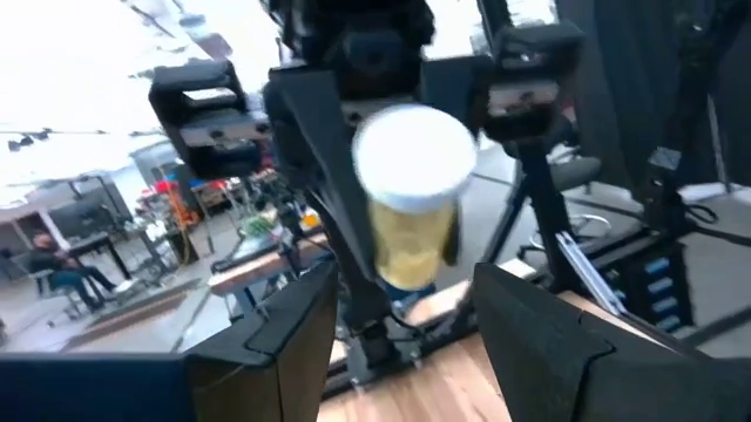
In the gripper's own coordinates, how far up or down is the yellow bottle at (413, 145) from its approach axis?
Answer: In the gripper's own frame, the vertical correction needed to align with the yellow bottle at (413, 145) is 1.4 in up.
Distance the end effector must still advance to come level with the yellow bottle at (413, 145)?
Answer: The yellow bottle at (413, 145) lies ahead of the gripper tips, along the gripper axis, by 0.5 in.
